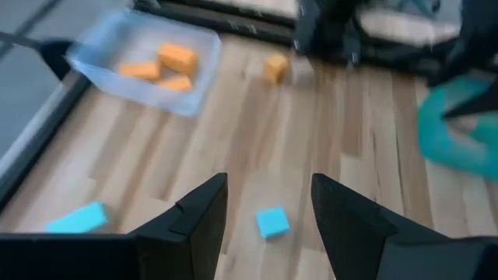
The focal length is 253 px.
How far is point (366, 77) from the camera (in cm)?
46.5
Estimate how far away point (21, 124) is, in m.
1.313
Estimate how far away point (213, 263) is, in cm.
8.1
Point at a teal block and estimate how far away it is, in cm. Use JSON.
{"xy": [272, 222], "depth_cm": 29.8}
